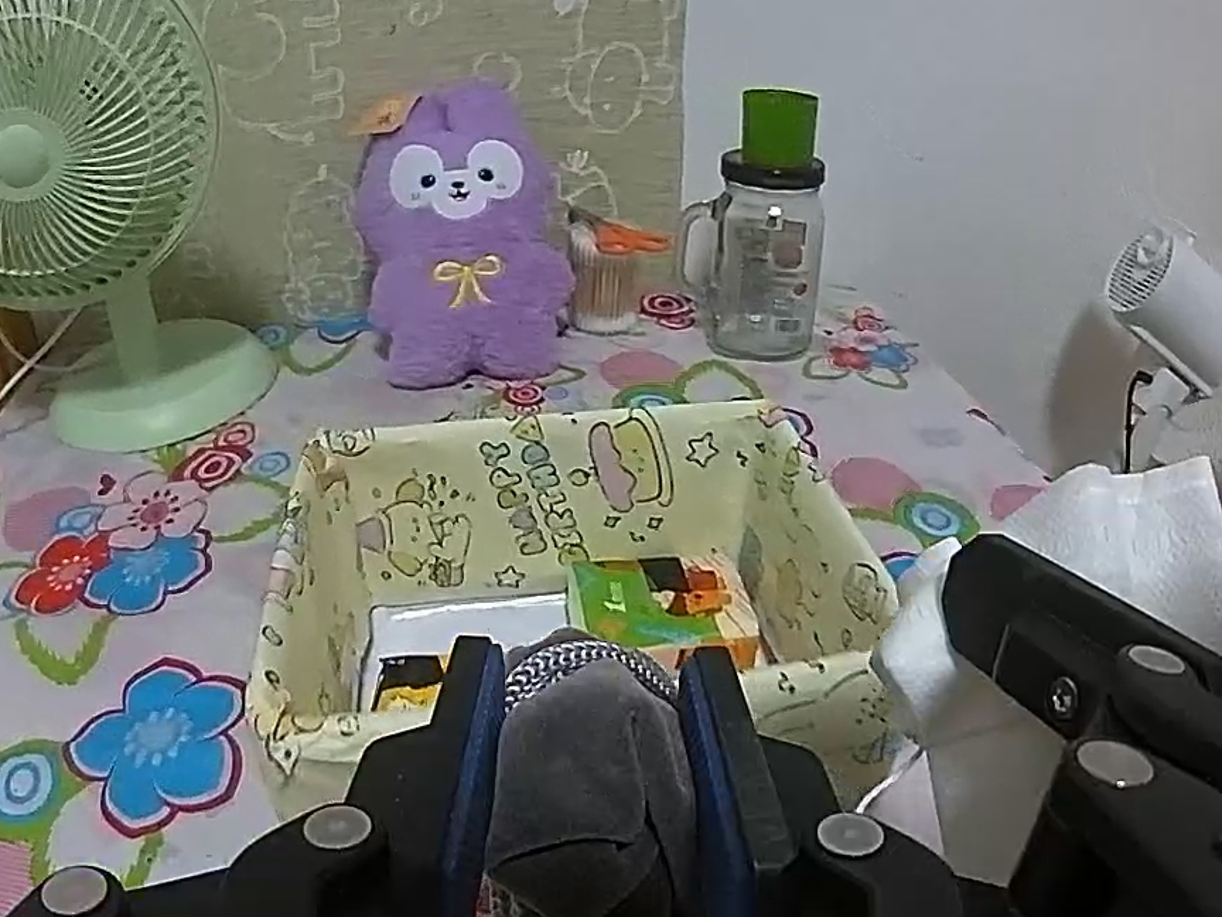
**Claim one: the purple plush toy sits left of the green fan. Claim two: the purple plush toy sits right of the green fan. Which claim is false, the second claim or the first claim?**
The first claim

**If I want a cropped picture showing the purple plush toy without the green fan, should I cut from the left or right side?**
Left

**To bring the camera into contact with one of the purple plush toy or the green fan, which needs less travel?**
The green fan

**First claim: the purple plush toy is nearer the camera than the green fan. Second claim: the green fan is nearer the camera than the purple plush toy. Which is false, the second claim or the first claim?**
The first claim

